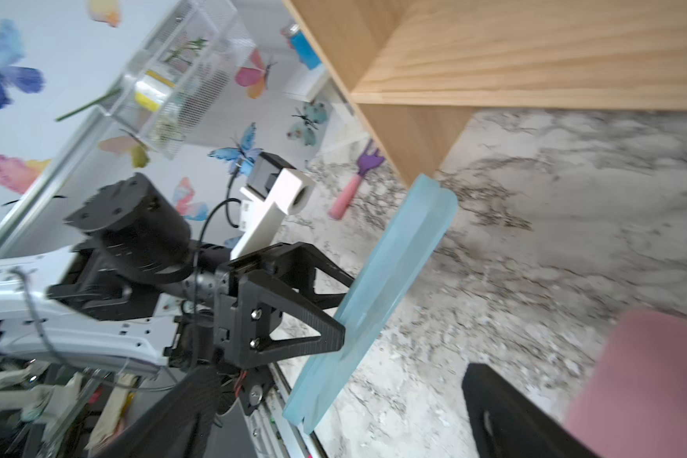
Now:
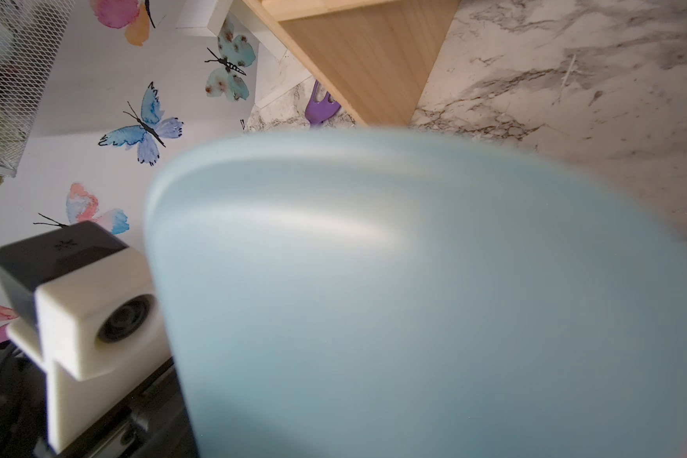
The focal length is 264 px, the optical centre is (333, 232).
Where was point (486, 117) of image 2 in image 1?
[483, 182]
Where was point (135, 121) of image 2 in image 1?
[235, 145]
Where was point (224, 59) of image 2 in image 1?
[305, 116]
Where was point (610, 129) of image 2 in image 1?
[561, 200]
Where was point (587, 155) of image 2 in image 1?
[544, 215]
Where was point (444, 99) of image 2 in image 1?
[457, 166]
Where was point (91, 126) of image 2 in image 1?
[208, 142]
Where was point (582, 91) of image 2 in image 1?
[547, 175]
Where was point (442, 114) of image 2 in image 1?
[454, 176]
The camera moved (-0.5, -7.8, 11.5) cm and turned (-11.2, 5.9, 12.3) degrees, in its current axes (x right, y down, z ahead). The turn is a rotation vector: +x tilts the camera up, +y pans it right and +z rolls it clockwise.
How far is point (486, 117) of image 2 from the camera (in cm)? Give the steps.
In image 1: (483, 182)
Lens distortion: small, but non-square pixels can throw off triangulation
Depth by eye: about 28.2 cm
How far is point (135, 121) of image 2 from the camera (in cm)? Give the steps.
In image 1: (235, 145)
Lens distortion: small, but non-square pixels can throw off triangulation
Depth by eye: about 49.4 cm
